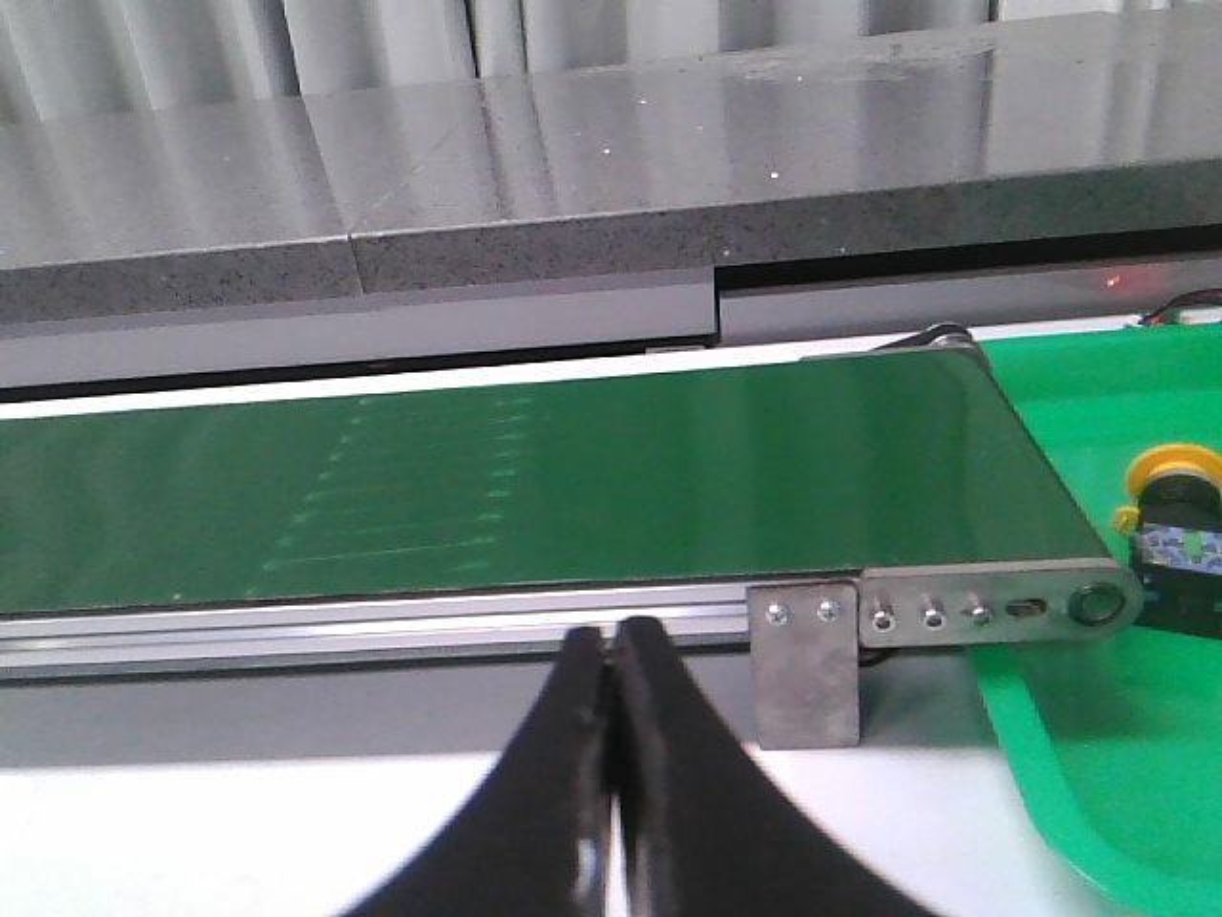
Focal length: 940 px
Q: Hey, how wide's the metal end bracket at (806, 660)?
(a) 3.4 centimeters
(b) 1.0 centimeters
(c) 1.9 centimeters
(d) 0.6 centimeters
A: a
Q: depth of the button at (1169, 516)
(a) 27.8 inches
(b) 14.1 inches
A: b
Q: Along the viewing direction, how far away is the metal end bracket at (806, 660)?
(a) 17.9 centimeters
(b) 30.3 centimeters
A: b
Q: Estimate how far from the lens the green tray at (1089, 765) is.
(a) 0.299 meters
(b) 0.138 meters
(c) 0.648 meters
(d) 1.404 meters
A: a
